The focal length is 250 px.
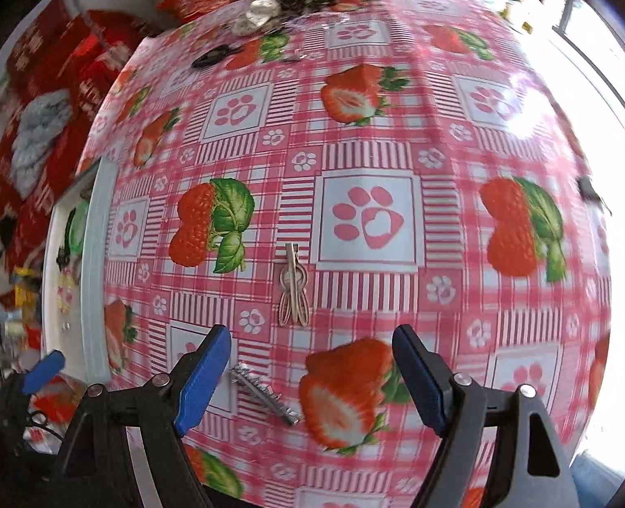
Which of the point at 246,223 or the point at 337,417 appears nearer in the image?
the point at 337,417

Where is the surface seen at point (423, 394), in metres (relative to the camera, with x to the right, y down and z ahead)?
(0.039, 0.048, 0.072)

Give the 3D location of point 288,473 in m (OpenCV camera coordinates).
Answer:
(-0.018, 0.170, 0.141)

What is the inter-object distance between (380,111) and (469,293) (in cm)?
15.7

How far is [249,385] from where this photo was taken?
0.158 meters

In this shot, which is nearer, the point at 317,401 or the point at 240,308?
the point at 317,401

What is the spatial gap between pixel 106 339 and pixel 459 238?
1.199ft

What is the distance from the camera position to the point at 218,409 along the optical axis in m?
0.166

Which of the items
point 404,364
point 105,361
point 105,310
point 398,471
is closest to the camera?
point 404,364

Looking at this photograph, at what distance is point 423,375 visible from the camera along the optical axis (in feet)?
0.245

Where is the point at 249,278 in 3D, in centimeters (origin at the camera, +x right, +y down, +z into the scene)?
(-4.6, 1.8, 18.0)

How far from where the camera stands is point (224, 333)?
0.105m

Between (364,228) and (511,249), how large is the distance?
0.110 metres

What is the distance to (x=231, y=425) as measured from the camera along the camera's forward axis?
0.528ft

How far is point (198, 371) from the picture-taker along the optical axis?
0.251 ft

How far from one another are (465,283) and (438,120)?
0.131 m

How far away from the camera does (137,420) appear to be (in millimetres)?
52

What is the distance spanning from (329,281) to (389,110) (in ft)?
0.490

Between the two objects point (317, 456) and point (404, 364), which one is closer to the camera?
point (404, 364)

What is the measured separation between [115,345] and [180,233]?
0.160 meters

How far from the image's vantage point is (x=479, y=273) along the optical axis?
0.141 meters

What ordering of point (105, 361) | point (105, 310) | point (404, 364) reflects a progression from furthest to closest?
point (105, 310)
point (105, 361)
point (404, 364)

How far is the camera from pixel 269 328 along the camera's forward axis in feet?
0.554
